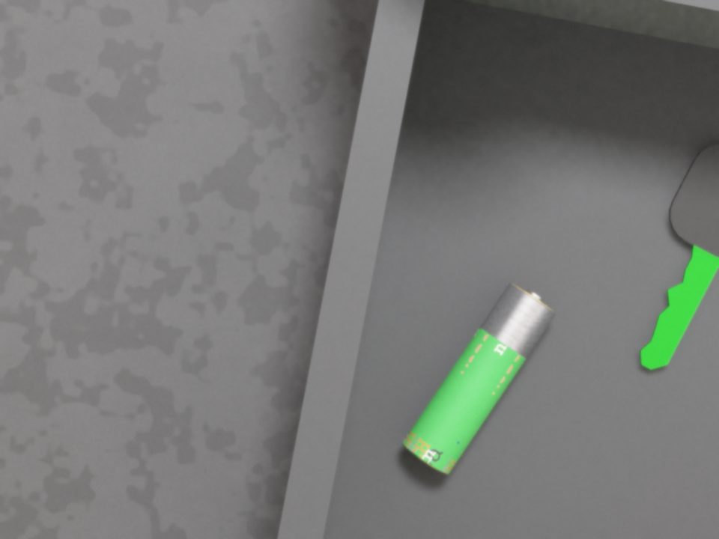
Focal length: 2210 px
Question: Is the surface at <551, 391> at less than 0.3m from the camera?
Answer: No.

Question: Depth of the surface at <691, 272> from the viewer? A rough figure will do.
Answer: About 0.57m.

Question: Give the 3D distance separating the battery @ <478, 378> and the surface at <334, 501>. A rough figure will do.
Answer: About 0.05m.

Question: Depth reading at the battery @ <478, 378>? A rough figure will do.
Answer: About 0.56m.

